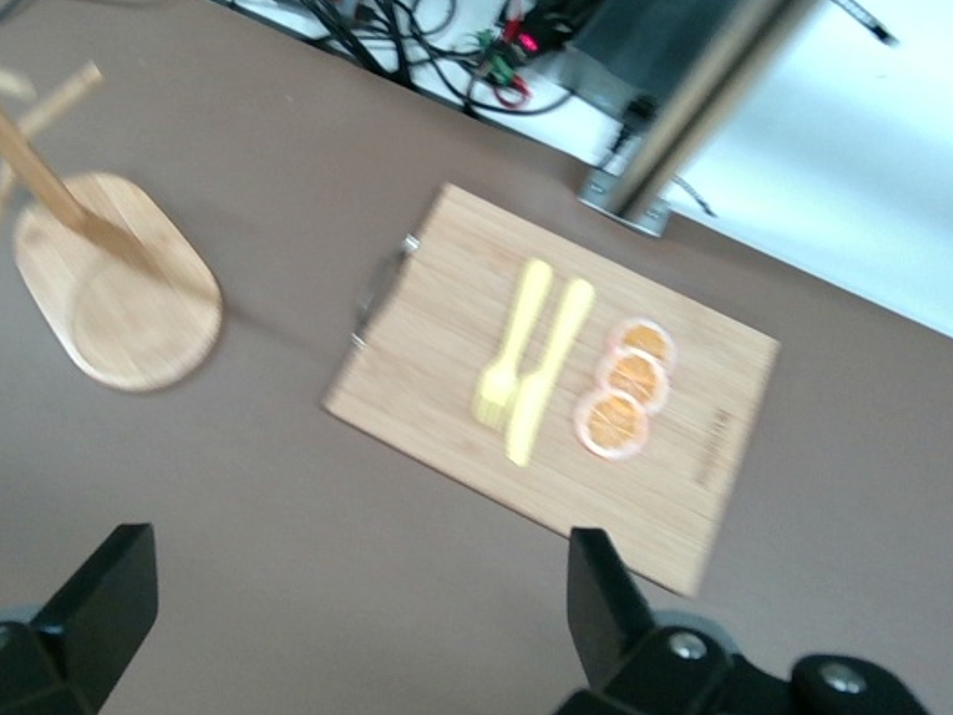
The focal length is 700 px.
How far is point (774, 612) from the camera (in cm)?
56.3
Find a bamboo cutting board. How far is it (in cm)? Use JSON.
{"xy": [436, 384], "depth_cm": 59.3}
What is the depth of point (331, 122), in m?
0.691
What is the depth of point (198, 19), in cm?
72.4
